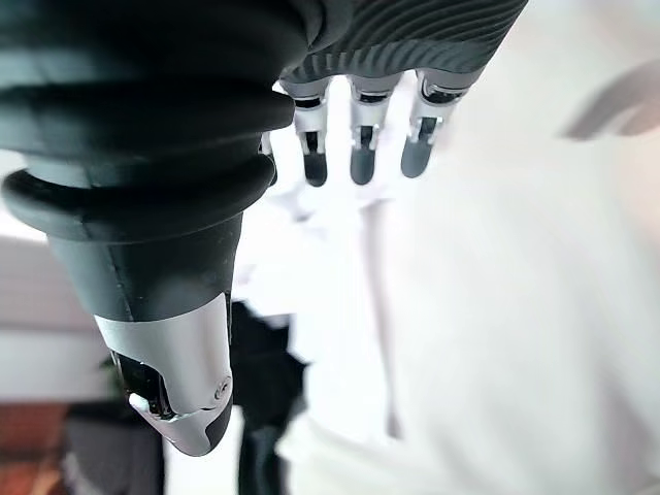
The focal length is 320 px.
[request] How far away from the viewer does the point at column 187, row 436 sit? Measure in cm.
[reply] Approx. 8.6 cm.
[request] Given the point at column 348, row 398 and the point at column 569, row 467, return the one farther from the camera.
[reply] The point at column 348, row 398.
[request] the point at column 345, row 479 or the point at column 229, row 279 nearer to camera
[reply] The point at column 229, row 279.
